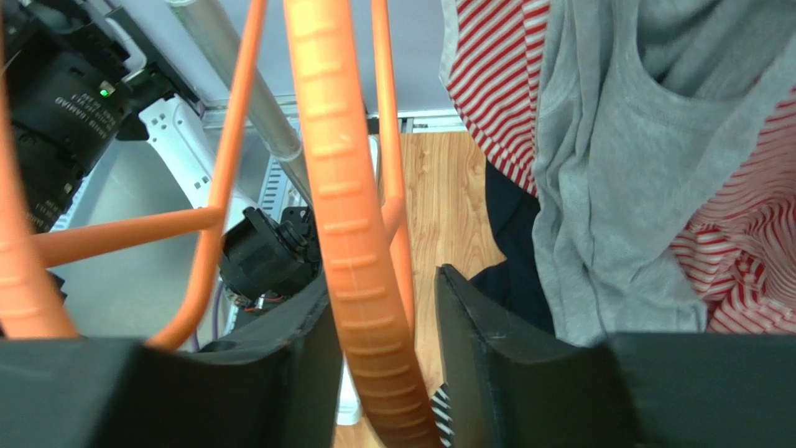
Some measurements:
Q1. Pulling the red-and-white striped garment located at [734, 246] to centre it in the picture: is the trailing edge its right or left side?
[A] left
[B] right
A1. B

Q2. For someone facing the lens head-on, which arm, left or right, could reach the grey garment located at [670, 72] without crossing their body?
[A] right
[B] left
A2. B

